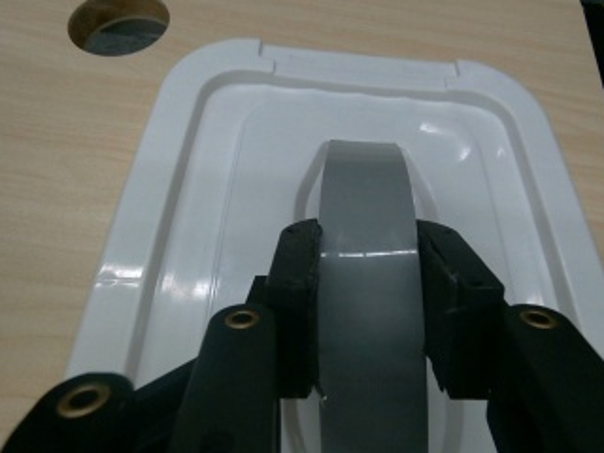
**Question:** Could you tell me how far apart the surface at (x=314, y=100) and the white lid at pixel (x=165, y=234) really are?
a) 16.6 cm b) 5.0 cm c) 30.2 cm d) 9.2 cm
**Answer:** d) 9.2 cm

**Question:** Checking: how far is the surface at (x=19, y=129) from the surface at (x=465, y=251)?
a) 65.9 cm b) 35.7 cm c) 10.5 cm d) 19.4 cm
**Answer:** d) 19.4 cm

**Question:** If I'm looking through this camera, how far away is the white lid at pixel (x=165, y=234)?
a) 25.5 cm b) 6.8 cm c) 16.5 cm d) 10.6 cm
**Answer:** c) 16.5 cm

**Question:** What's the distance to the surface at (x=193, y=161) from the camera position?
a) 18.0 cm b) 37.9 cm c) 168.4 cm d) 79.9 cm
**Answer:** a) 18.0 cm

